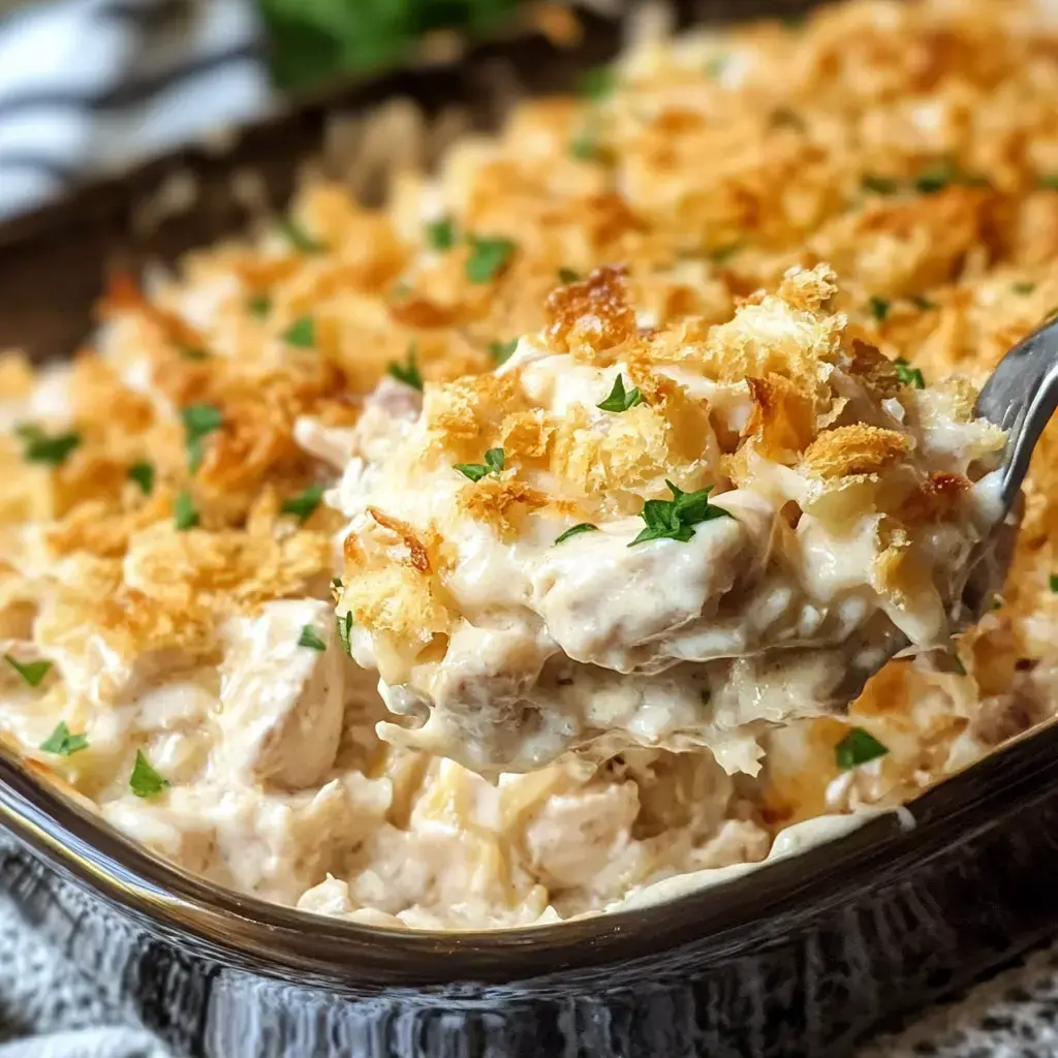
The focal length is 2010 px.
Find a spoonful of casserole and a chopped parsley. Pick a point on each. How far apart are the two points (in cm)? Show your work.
Spoonful of casserole: at (660, 530), depth ≈ 23.3 cm
Chopped parsley: at (677, 516), depth ≈ 23.3 cm
Difference across the image ≈ 0.3 cm
Depth difference = 23.3 - 23.3 = 0.0 cm
Straight-line distance = √(difference across the image² + depth difference²) = √(0.3² + 0.0²) = 0.3 cm
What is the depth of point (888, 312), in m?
0.32
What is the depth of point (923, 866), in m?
0.25
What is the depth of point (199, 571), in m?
0.29
